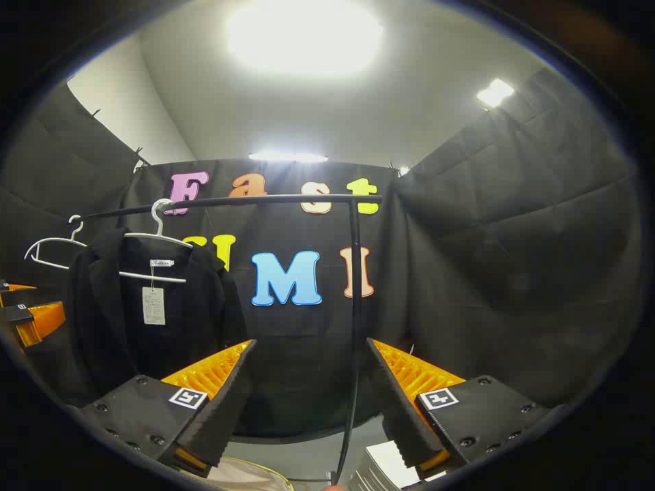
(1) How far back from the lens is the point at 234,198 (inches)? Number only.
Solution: 15
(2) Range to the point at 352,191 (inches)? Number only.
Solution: 50
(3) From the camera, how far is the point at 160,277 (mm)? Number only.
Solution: 357
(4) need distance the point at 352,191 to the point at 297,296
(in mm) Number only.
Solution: 757
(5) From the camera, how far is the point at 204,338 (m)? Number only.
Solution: 0.37
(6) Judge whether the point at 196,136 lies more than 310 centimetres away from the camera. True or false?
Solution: false
